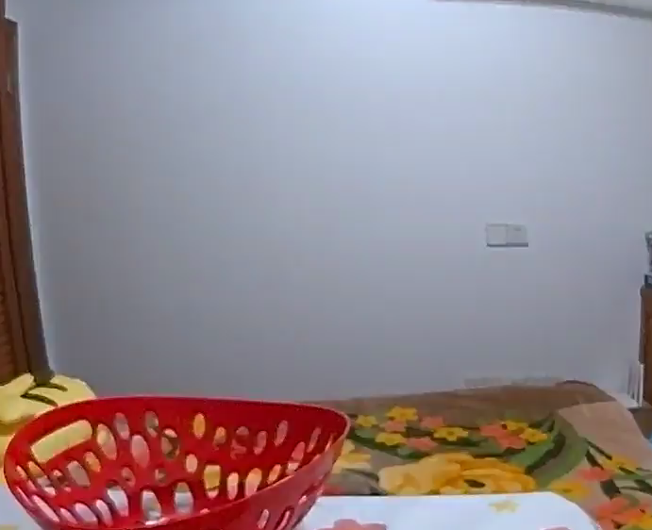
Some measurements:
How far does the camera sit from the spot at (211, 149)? About 225cm.
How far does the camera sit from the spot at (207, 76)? About 223cm.
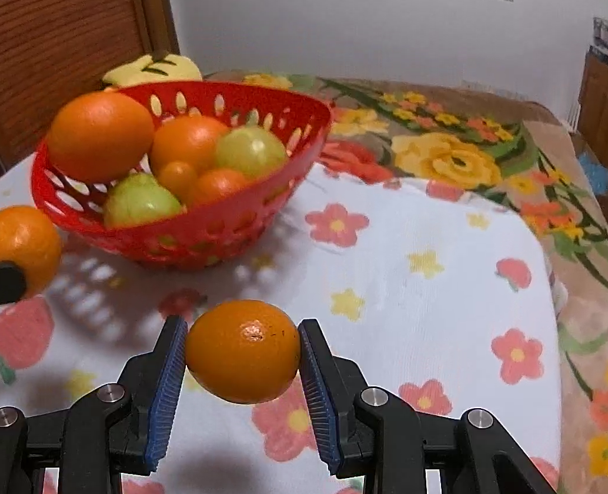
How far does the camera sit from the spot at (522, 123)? About 106cm.
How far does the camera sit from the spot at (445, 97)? About 118cm.
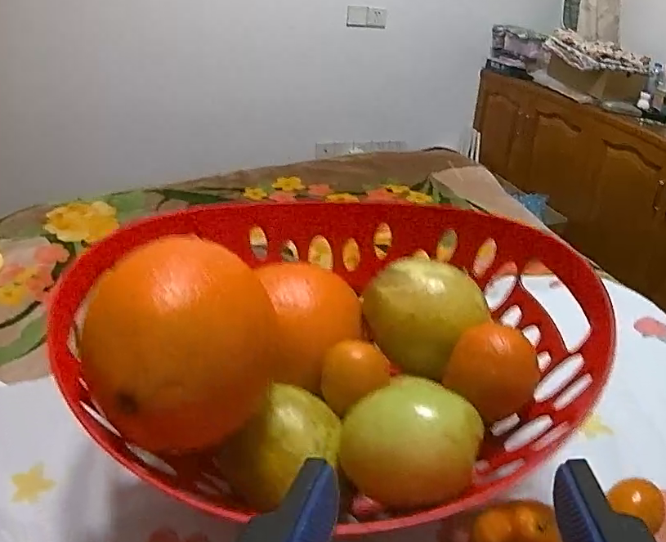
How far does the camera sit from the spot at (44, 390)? About 29cm.
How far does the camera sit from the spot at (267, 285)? About 25cm.
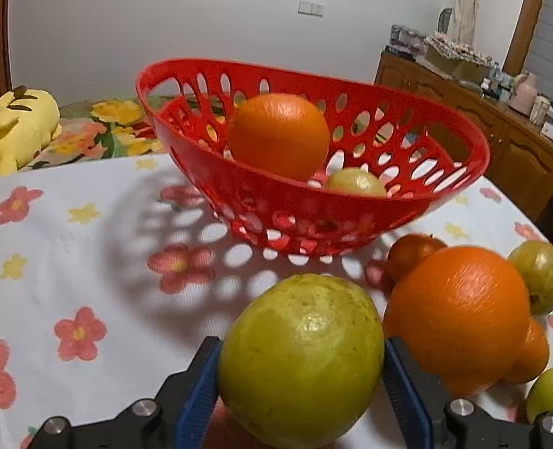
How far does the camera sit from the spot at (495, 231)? About 30cm.
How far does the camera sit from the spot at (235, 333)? About 10cm.
